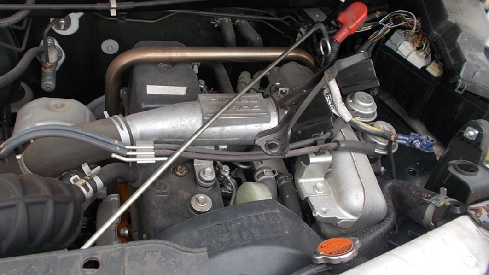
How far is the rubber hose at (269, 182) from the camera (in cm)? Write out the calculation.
Edges: (272, 168), (272, 199)
True size ≈ 5.2 cm
Size in the image = 199 - 168 = 31 px
Focal length ≈ 420 px
Depth = focal length · true size / size in the image = 420 · 5.2 / 31 = 70.5 cm
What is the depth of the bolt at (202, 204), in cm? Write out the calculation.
Edges: (189, 203), (212, 203)
True size ≈ 3.7 cm
Size in the image = 212 - 189 = 23 px
Depth = focal length · true size / size in the image = 420 · 3.7 / 23 = 67.6 cm
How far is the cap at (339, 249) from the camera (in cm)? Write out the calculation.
Edges: (313, 254), (357, 253)
True size ≈ 5.9 cm
Size in the image = √((357 - 313)² + (254 - 253)²) = 44 px
Depth = focal length · true size / size in the image = 420 · 5.9 / 44 = 56.3 cm
